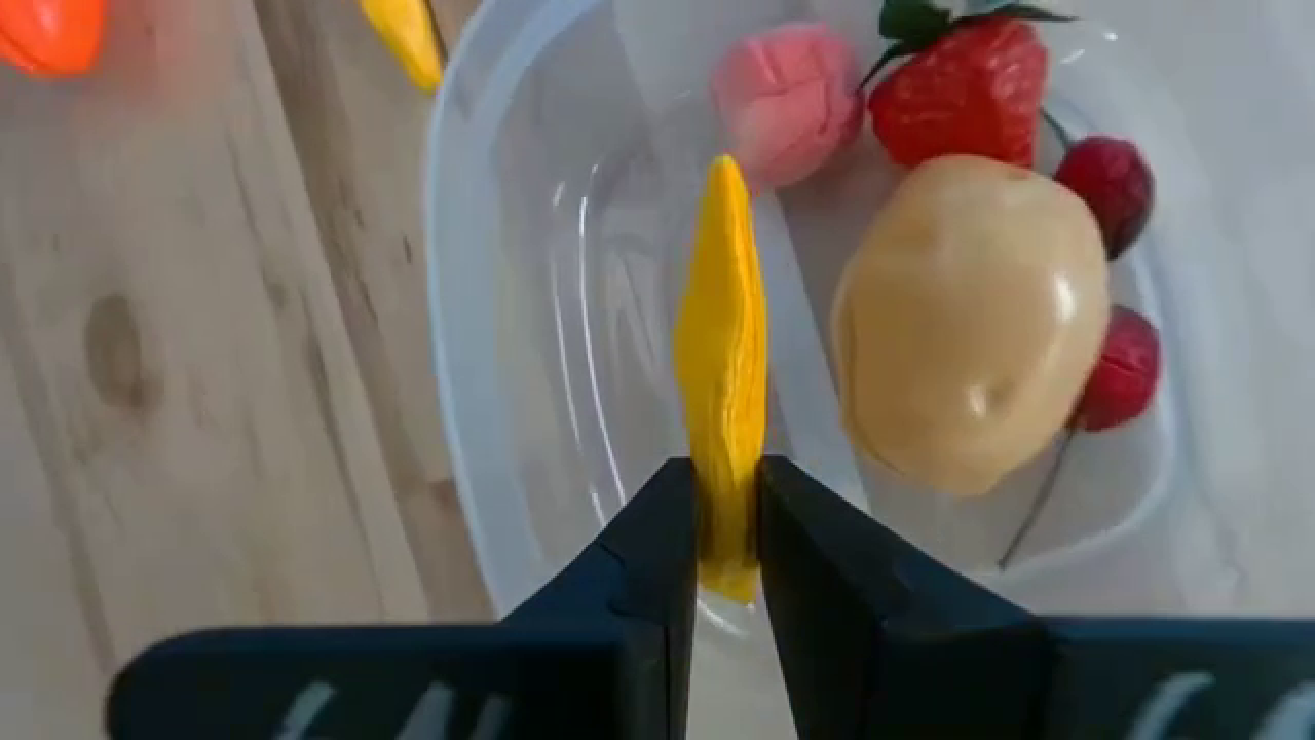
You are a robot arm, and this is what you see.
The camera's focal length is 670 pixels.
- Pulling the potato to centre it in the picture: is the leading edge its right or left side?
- Left
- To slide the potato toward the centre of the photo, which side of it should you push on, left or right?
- Right
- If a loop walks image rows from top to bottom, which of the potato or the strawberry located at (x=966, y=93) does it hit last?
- The potato
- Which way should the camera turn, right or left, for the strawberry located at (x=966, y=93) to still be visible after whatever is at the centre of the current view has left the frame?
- Right
